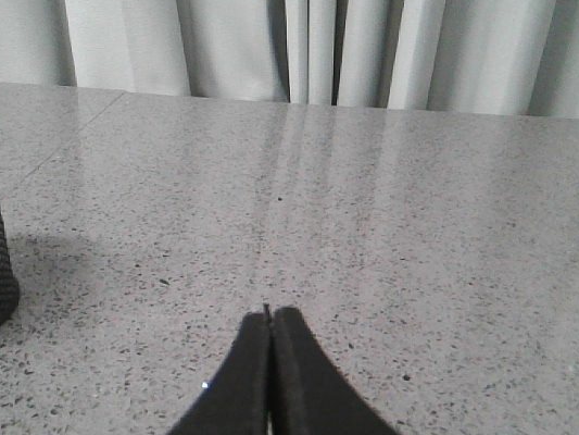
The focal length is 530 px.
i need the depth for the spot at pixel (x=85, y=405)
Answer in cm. ~19.9 centimetres
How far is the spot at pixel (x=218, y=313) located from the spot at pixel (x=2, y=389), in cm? ~9.3 centimetres
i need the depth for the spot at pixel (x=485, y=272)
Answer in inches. ~11.8 inches
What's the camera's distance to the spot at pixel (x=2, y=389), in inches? ~7.9 inches
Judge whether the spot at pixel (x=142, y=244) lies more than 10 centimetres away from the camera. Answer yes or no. Yes
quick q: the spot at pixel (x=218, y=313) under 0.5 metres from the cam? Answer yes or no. Yes
